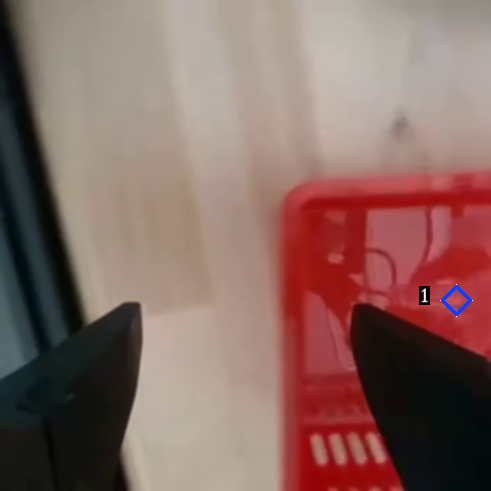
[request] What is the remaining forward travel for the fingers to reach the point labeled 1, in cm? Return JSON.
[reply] {"answer_cm": 5.0}
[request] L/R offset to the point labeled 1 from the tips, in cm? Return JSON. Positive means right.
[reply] {"right_cm": 8.1}
